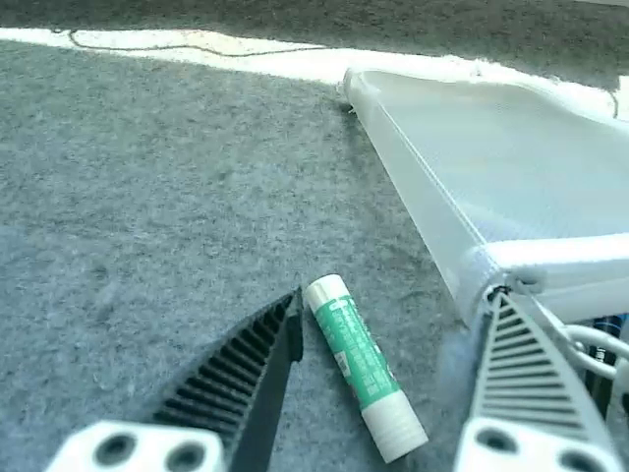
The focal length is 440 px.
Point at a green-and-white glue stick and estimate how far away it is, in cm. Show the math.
Location: (396, 430)
Opposite edges: (317, 280), (407, 452)
Size in pixels = sqrt((407 - 317)^2 + (452 - 280)^2) = 194 px
Actual size: about 8.0 cm
Distance = focal length * actual size / size in pixels = 440 * 8.0 / 194 = 18.1 cm
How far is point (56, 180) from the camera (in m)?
0.260
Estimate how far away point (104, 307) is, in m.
0.217
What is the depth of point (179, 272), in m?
0.230
